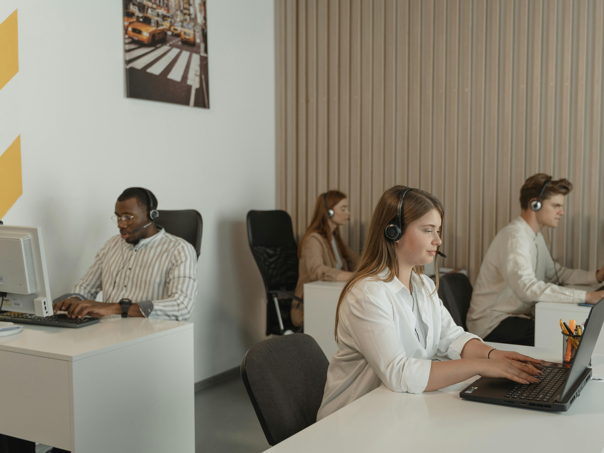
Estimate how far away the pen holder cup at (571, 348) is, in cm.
160.7
